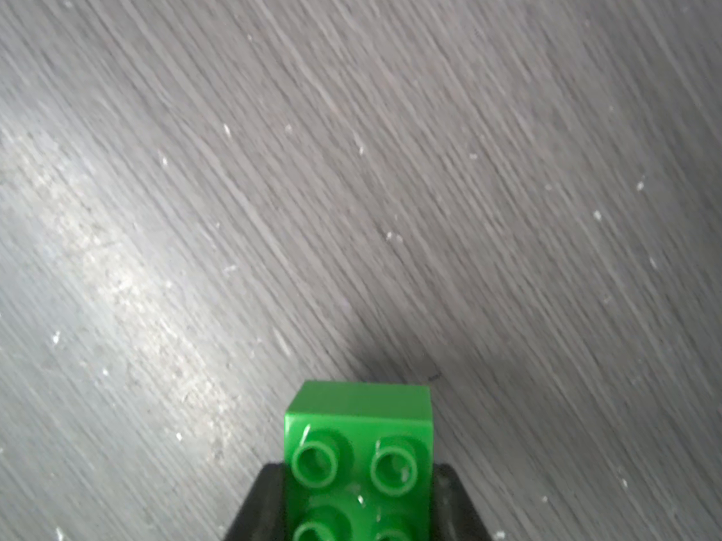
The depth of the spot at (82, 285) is 13.0 cm.
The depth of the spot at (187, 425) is 13.6 cm.
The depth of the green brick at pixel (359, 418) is 9.2 cm.
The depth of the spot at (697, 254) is 12.4 cm.
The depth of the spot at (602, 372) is 13.0 cm.
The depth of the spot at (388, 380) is 13.2 cm.
